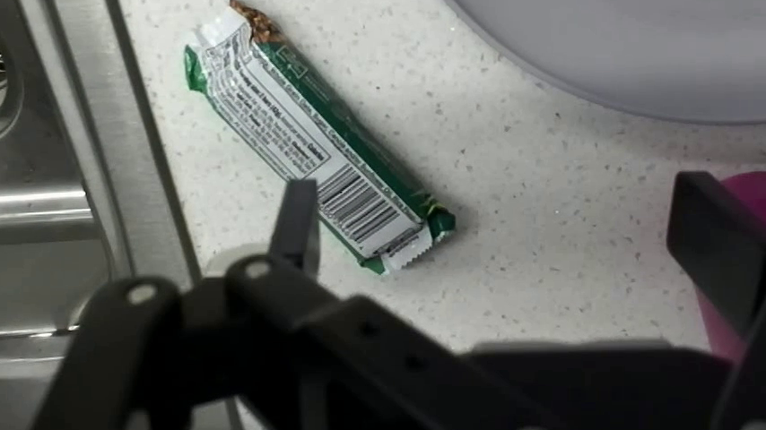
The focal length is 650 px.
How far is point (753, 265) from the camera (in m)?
0.12
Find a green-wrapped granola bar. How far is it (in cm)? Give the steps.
Position in the image: (272, 98)
Endpoints: (204, 26), (422, 253)
Apparent span = sqrt((422 - 204)^2 + (253 - 26)^2) = 315 px
Physical span ≈ 13.5 cm
Depth = focal length * physical span / apparent span = 650 * 13.5 / 315 = 27.9 cm
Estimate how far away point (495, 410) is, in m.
0.07
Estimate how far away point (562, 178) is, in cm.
28.0
